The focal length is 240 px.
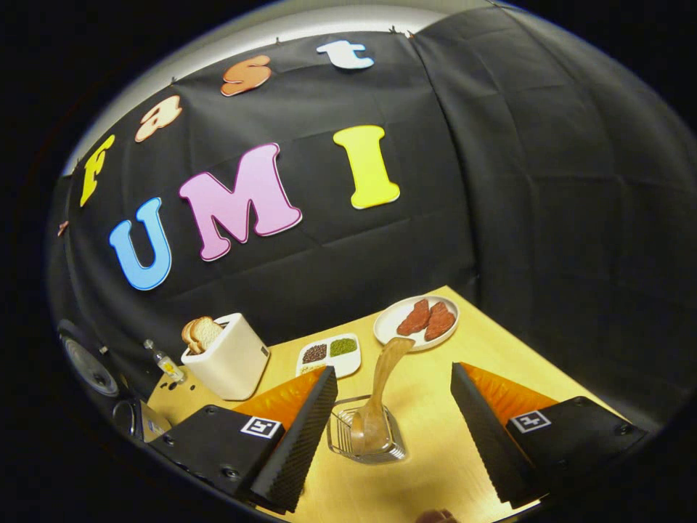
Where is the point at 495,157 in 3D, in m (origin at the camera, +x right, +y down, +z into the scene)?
(0.477, -0.414, 0.594)

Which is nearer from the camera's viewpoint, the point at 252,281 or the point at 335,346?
the point at 335,346

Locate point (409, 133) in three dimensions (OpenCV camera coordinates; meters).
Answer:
(0.189, -0.512, 0.676)

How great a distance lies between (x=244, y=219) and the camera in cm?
63.8

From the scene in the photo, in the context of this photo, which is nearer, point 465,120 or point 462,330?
point 462,330

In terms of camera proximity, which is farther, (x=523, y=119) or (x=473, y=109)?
(x=473, y=109)

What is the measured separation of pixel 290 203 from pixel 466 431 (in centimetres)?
72.3

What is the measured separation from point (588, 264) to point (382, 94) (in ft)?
3.143

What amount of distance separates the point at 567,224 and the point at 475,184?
37.2 centimetres

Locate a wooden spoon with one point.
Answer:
[375,407]

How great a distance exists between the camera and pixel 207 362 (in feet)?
1.222

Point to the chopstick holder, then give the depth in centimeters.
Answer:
[365, 440], 19.2 centimeters

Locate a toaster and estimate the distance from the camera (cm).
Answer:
[227,355], 42.4 cm

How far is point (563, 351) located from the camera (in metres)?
0.538

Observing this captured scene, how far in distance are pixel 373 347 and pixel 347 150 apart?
0.639m

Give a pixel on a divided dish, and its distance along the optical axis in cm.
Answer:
(329, 354), 49.5 cm

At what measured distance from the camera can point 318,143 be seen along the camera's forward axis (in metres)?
0.635

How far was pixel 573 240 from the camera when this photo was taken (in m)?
0.447

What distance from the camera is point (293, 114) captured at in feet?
1.948

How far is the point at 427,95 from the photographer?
648 millimetres

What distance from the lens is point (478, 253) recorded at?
2.651 ft
